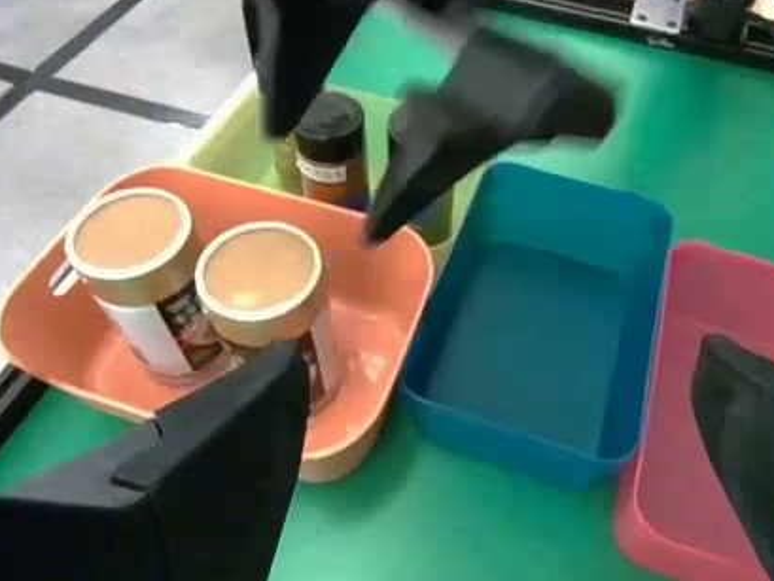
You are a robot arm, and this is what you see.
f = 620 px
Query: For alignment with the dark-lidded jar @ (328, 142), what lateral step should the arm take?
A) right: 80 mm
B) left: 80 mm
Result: B
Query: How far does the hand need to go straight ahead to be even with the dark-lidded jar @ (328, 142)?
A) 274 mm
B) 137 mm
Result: A
